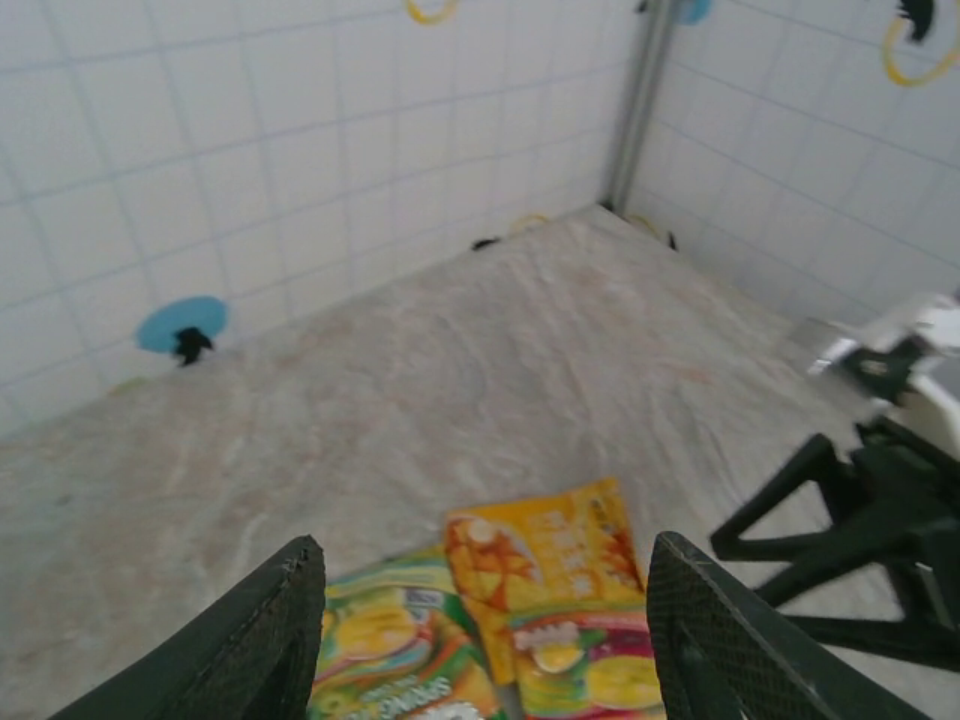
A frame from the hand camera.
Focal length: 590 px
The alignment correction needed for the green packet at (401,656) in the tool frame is 5.2 centimetres left and 26.6 centimetres down.
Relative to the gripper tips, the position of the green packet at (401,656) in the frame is lower.
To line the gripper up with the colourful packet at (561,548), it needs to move 6.0 centimetres right.
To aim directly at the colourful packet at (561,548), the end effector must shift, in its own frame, down.
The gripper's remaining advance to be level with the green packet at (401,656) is 17.6 centimetres.
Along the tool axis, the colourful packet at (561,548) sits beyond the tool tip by 25.8 centimetres.
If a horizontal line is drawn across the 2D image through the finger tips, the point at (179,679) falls below it.
